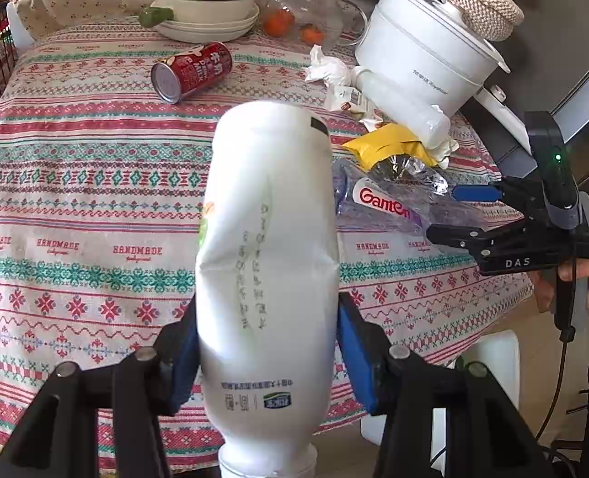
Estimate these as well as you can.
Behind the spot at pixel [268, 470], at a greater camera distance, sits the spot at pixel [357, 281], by sixteen centimetres.
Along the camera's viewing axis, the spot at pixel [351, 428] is forty-eight centimetres out.
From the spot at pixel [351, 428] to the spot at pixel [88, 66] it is seventy-seven centimetres.
